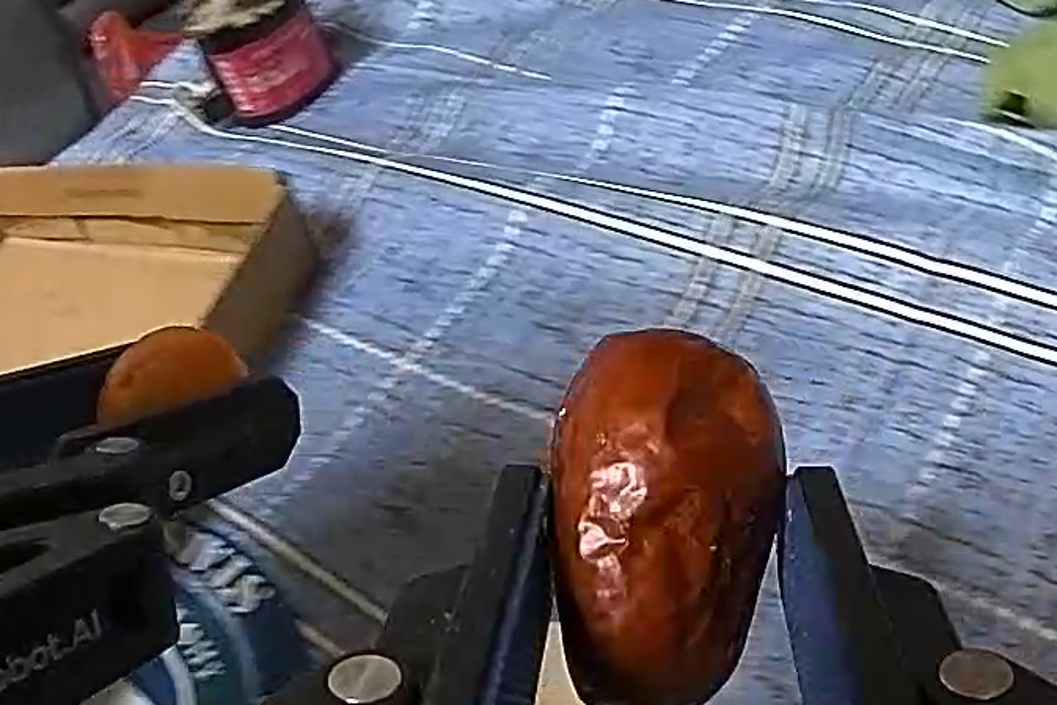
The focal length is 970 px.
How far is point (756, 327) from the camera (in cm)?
26.9
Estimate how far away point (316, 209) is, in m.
0.35
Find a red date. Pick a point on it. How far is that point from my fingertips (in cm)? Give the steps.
Where the fingertips would meet: pixel (667, 511), depth ≈ 12.9 cm
Red date: pixel (668, 523), depth ≈ 10.3 cm
Ahead = object depth - fingertip depth = 10.3 - 12.9 = -2.6 cm
Right of the fingertips ≈ 0.0 cm
Down from the fingertips ≈ -0.6 cm
Total distance = sqrt(ahead^2 + right^2 + down^2) = sqrt((-2.6)^2 + 0.0^2 + (-0.6)^2) = 2.7 cm
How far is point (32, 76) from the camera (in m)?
0.97
